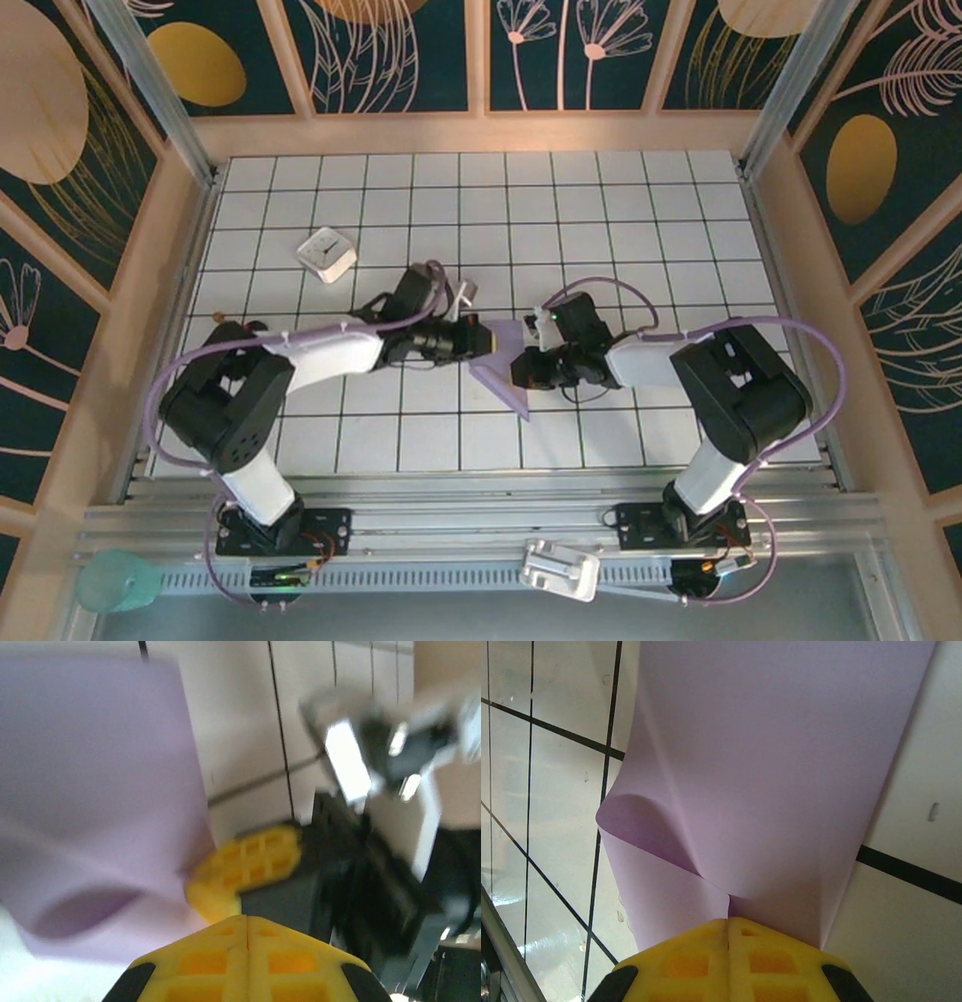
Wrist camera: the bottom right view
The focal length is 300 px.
Prompt: The paper @ (782,754): lateral and vertical shift needed to align the TCP? Round it.
Response: Right by 1 inch, up by 2 inches.

Prompt: What depth would a depth sensor at the camera report for the paper @ (782,754)? Round it.
Response: 3 inches.

